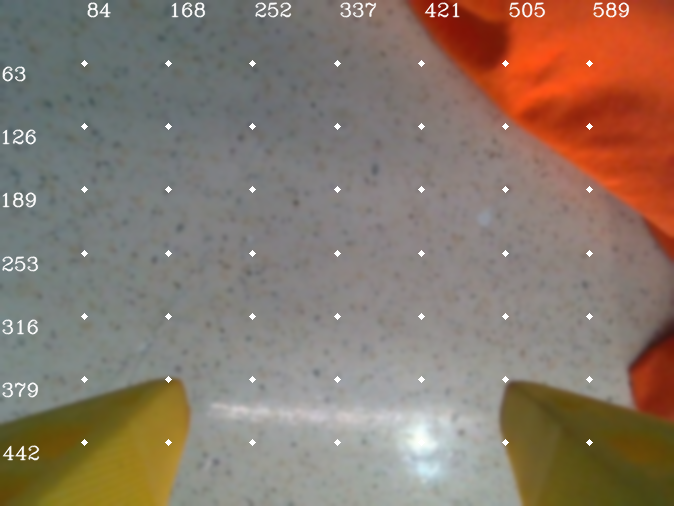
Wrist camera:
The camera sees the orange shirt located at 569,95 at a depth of 187 mm.
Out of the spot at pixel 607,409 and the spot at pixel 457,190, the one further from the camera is the spot at pixel 457,190.
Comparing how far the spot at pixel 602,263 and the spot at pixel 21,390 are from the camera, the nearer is the spot at pixel 21,390.
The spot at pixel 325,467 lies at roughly 215 mm from the camera.
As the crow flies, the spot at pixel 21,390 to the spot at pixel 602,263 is 299 mm.
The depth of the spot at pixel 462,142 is 203 mm.
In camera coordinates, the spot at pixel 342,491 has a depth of 219 mm.
